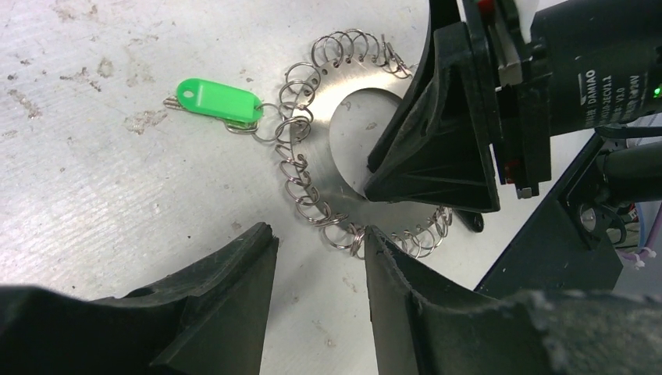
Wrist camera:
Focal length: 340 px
how wide the green-headed tag located at (218,100) is? Report lengths in mm. Answer: Probably around 19 mm.
Please tell me how long the green-headed tag located at (218,100) is. Report lengths in mm. Answer: Looks like 48 mm.
